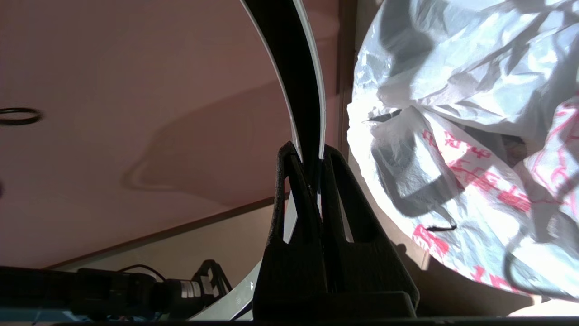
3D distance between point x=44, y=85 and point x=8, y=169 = 7 inches
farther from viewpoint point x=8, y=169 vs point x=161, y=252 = Point x=161, y=252
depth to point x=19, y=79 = 18 inches
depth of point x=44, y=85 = 19 inches
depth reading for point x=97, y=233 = 25 inches
